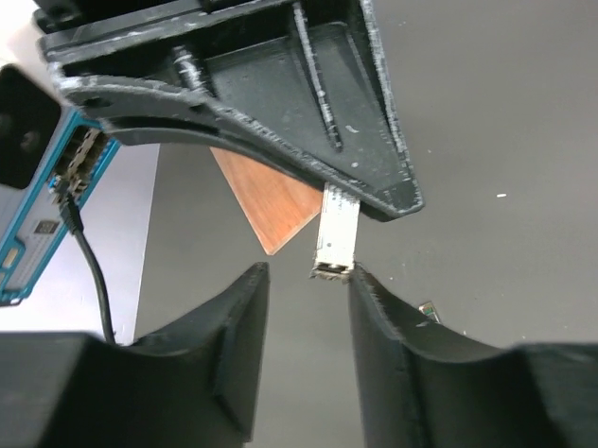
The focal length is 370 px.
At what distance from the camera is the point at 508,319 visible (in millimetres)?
348

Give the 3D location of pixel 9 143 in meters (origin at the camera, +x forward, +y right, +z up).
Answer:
(0.141, -0.110, 0.031)

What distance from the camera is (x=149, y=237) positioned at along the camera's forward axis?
2.229ft

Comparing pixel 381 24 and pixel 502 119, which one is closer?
pixel 502 119

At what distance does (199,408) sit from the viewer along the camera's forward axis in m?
0.061

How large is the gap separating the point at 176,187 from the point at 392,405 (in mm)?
638

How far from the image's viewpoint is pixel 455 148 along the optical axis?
0.394 m

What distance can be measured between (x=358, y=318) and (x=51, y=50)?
11.9 centimetres

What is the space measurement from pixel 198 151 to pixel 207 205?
0.101 meters

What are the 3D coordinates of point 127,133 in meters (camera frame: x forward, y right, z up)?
(0.145, -0.067, 0.035)

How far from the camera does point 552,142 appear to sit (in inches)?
13.57

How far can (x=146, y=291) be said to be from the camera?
0.668m

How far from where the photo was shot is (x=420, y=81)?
0.425m

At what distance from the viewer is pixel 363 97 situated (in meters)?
0.130

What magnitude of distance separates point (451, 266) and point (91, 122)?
1.141 feet

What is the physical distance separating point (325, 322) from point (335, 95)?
368mm

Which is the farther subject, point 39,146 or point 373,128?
point 39,146

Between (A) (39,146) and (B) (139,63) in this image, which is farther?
(A) (39,146)

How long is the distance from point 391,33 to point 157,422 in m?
0.500

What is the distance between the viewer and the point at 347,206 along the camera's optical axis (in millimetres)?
134

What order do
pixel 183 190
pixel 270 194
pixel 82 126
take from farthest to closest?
1. pixel 183 190
2. pixel 270 194
3. pixel 82 126

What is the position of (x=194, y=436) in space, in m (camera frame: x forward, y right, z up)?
(0.066, -0.019, -0.038)

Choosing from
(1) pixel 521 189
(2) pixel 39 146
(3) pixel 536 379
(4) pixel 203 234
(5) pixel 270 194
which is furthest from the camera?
(4) pixel 203 234
